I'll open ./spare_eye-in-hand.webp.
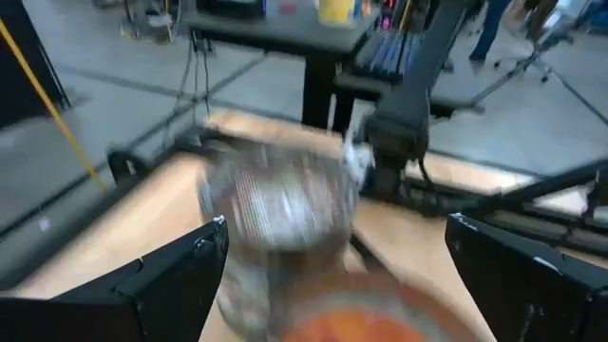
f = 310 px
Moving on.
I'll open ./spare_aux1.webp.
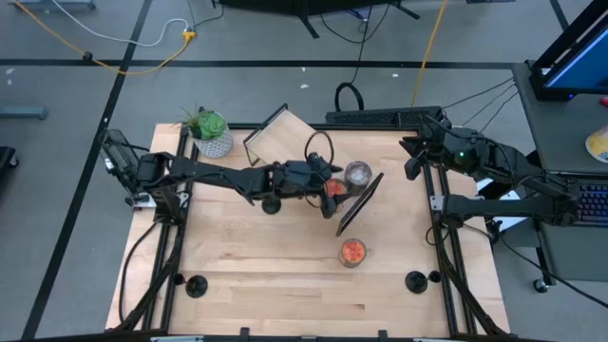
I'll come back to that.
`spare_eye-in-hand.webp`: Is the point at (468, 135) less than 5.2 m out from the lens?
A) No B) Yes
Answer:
B
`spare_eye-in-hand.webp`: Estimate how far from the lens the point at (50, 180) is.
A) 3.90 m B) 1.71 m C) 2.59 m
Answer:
B
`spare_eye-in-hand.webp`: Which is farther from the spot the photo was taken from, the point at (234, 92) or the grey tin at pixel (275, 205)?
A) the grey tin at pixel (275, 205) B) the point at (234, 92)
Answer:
B
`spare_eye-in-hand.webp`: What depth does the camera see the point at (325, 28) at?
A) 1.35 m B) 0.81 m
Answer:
B
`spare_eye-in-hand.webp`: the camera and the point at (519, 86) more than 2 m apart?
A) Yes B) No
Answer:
A
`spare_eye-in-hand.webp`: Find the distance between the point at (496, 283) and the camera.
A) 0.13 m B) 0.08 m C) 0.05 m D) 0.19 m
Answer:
B
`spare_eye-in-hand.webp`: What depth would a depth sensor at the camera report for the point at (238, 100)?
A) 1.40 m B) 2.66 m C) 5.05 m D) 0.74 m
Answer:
B
